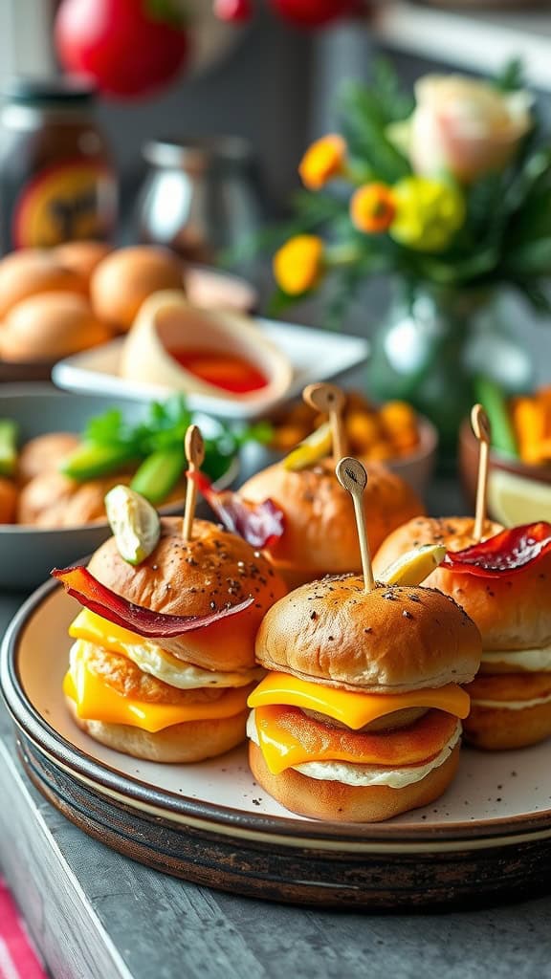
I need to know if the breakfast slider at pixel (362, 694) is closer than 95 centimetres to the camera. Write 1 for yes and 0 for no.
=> 1
